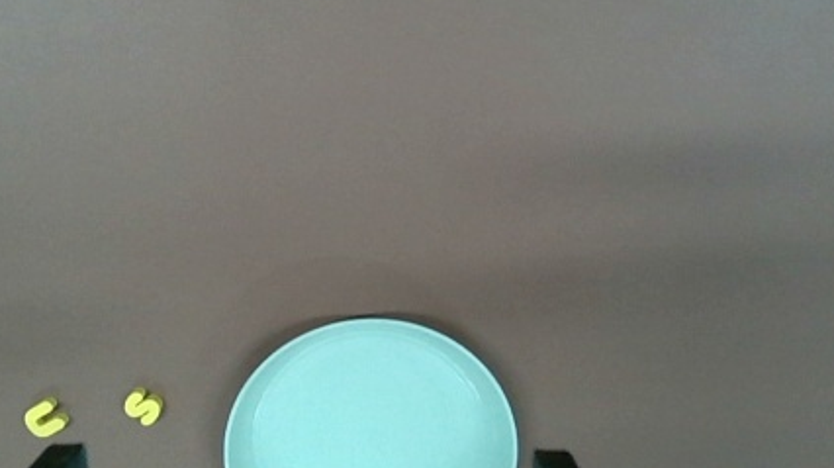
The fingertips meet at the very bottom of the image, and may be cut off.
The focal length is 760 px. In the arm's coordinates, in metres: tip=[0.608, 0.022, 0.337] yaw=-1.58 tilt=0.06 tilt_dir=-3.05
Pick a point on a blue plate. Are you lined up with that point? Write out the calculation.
Blue plate: pixel (372, 441)
Going straight down, the gripper lands at: (342, 192)
Offset right in the image ≈ 0.019 m
Offset up in the image ≈ -0.177 m
Image right, in the arm's axes = (cos(yaw), sin(yaw)) = (cos(-1.58), sin(-1.58)) = (-0.009, -1.000)
Image up, in the arm's axes = (-sin(yaw), cos(yaw)) = (1.000, -0.009)
Move = offset right * image right + offset up * image up = 0.019 * (-0.009, -1.000) + (-0.177) * (1.000, -0.009) = (-0.177, -0.017) m
Goal = tip + move = (0.608, 0.022) + (-0.177, -0.017) = (0.431, 0.005) m
Length of the move = sqrt((-0.177)^2 + (-0.017)^2) = 0.178 m
Lined up (within 0.02 m)? 0.178 >= 0.02, so no
